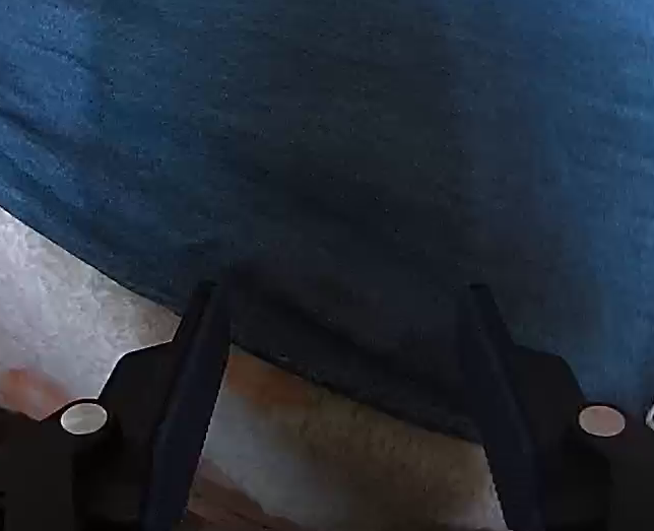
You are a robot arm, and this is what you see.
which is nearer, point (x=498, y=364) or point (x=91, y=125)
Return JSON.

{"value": "point (x=498, y=364)"}

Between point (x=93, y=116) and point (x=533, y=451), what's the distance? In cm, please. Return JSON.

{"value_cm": 12.4}

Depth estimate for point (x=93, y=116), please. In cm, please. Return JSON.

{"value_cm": 14.4}

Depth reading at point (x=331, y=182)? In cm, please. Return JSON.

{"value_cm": 14.0}

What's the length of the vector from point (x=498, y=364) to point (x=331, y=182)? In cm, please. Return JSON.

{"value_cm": 6.3}

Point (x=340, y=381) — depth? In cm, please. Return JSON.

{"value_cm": 13.6}

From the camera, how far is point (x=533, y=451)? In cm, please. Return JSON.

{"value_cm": 7.7}

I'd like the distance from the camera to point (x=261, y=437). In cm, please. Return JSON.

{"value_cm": 14.6}

